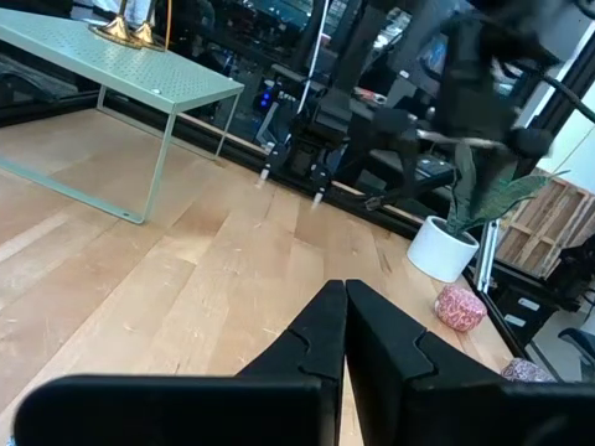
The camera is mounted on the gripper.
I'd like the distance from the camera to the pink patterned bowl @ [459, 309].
51.8 centimetres

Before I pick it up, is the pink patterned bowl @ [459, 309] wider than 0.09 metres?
No

